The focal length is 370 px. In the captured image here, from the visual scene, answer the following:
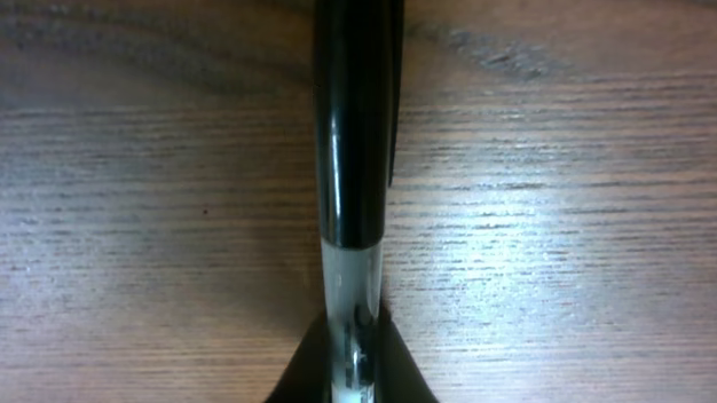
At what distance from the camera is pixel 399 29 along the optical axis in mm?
62

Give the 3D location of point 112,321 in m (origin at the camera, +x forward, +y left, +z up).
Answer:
(0.095, 0.064, -0.031)

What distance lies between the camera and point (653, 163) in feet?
0.244

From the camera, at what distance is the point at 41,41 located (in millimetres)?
63

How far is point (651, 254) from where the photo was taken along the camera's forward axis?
0.085 m

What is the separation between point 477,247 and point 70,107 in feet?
0.285

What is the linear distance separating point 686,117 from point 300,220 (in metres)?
0.078

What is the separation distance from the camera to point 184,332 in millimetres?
97

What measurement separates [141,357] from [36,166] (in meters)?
0.058

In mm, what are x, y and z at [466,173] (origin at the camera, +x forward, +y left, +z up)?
(75, -22, 6)

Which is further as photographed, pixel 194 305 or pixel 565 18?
pixel 194 305

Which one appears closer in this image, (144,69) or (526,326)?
(144,69)

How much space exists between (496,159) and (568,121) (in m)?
0.015

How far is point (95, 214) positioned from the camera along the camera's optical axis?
7.9 cm

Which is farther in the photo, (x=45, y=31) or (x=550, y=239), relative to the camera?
(x=550, y=239)

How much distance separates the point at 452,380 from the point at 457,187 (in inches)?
2.47

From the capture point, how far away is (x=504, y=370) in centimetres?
10.5

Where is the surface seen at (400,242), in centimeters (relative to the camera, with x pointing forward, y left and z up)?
(8.3, -0.9, -0.9)

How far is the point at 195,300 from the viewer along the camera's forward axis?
0.091m

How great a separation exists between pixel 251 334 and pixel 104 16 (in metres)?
0.077

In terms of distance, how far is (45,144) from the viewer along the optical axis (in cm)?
7.2
